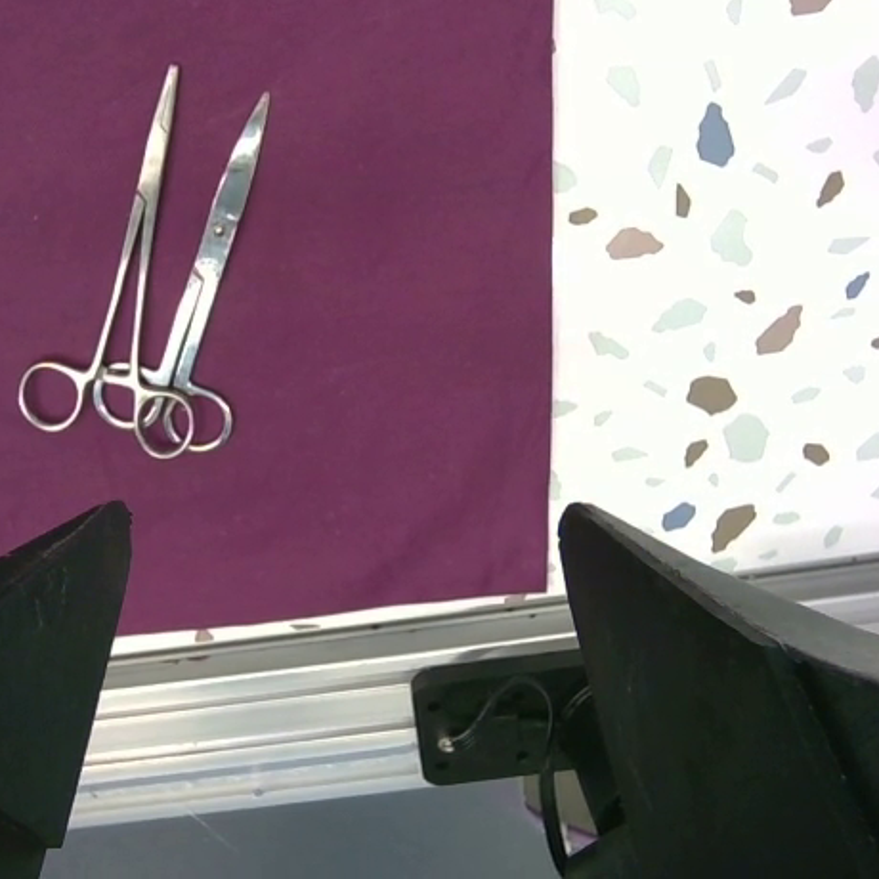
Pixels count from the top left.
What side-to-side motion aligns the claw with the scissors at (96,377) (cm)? 9.6 to the left
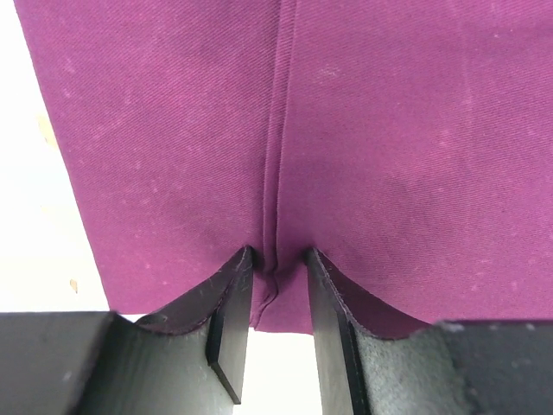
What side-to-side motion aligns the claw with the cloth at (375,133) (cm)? 3.2 to the right
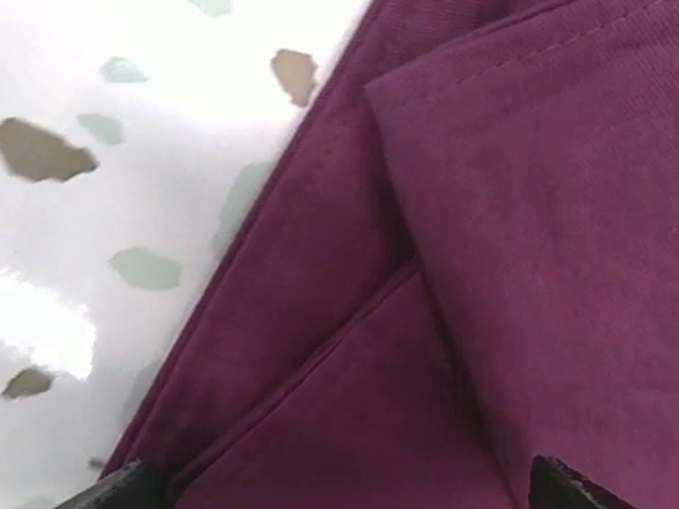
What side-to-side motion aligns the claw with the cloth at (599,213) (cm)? 5.5 to the right
